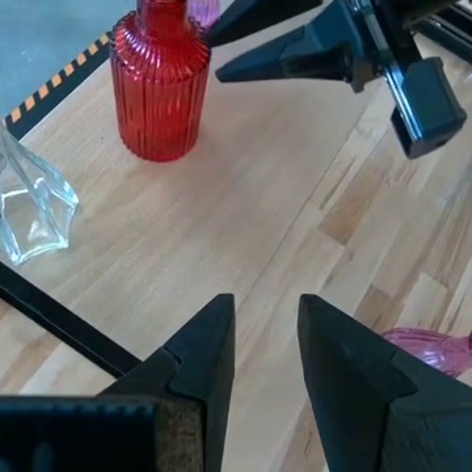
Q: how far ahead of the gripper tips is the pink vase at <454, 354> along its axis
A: 18.2 cm forward.
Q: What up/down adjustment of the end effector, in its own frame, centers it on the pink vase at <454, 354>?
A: You'd move 14.1 cm down.
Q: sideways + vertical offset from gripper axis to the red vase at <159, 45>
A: Move the gripper 5.2 cm left and 7.7 cm up.
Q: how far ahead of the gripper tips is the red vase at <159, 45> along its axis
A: 16.0 cm forward.
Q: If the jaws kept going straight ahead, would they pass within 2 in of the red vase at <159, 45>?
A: no
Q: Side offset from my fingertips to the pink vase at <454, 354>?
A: Approximately 16.1 cm right.
